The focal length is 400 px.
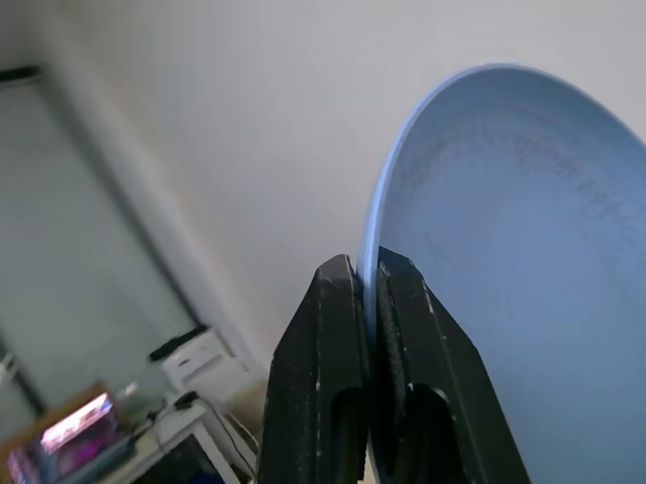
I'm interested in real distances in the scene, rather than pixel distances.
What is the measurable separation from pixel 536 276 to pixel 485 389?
0.10m

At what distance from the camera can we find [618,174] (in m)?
0.18

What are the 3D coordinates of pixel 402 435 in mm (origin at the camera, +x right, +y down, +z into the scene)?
(13, 31, 63)

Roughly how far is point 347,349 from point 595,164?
0.17m

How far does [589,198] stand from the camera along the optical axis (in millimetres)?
175

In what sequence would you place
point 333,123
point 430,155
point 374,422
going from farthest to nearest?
point 333,123, point 430,155, point 374,422

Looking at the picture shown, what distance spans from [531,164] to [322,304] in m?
0.13

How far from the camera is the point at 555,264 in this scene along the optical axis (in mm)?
155

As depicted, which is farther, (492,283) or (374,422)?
(492,283)

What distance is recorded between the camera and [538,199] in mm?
160

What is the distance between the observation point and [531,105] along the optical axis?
0.15 m

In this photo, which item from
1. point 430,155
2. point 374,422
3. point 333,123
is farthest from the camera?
point 333,123

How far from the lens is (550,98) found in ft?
0.51

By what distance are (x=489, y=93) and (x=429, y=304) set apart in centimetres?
10.1

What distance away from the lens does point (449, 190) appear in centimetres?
13.1

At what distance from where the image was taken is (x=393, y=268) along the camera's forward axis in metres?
0.08

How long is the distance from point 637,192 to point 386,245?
0.468 ft

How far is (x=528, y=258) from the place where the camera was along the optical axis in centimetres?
14.8

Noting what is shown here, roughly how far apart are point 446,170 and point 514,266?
44 millimetres

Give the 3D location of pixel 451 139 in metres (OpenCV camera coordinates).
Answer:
(0.045, -0.034, 0.133)

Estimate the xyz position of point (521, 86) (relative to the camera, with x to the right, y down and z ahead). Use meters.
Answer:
(0.076, -0.058, 0.148)

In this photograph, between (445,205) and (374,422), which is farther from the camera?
(445,205)

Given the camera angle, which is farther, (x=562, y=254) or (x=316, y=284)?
(x=562, y=254)
